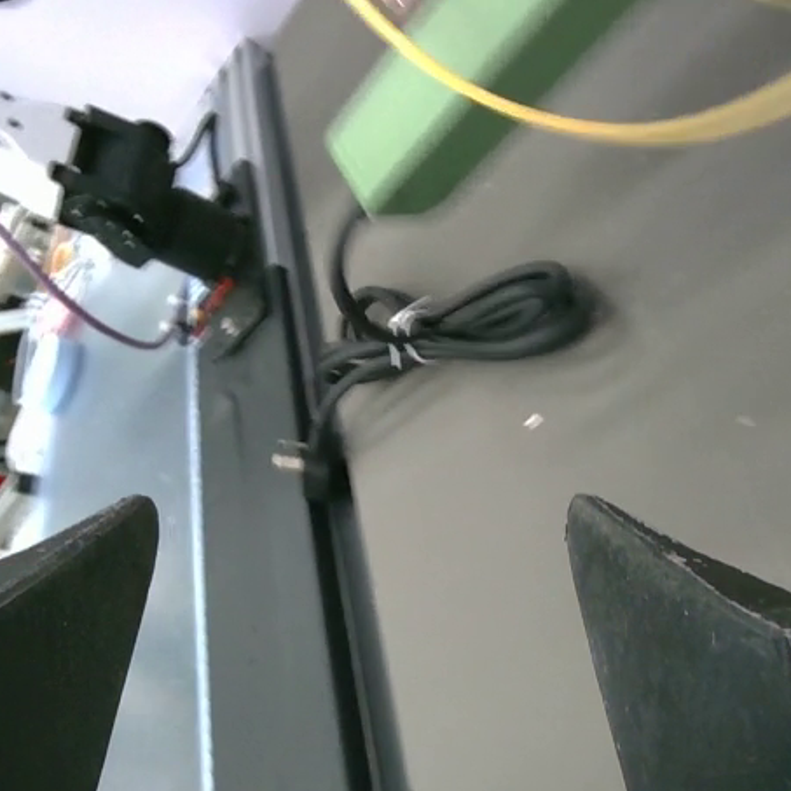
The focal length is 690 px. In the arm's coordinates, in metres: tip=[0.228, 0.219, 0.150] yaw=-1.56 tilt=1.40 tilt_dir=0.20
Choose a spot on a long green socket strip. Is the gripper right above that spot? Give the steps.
Long green socket strip: at (407, 140)
Where the gripper would land: (661, 594)
Error right in the image ≈ 0.004 m
Error up in the image ≈ 0.116 m
Image right, in the arm's axes = (cos(yaw), sin(yaw)) = (cos(-1.56), sin(-1.56)) = (0.011, -1.000)
Image up, in the arm's axes = (-sin(yaw), cos(yaw)) = (1.000, 0.011)
Move = error right · image right + error up · image up = 0.004 · (0.011, -1.000) + 0.116 · (1.000, 0.011) = (0.116, -0.003) m
Goal = tip + move = (0.228, 0.219) + (0.116, -0.003) = (0.344, 0.216) m
Distance to move = √(0.116² + (-0.003)²) = 0.116 m
Lined up (within 0.02 m)? 0.116 ≥ 0.02, so no
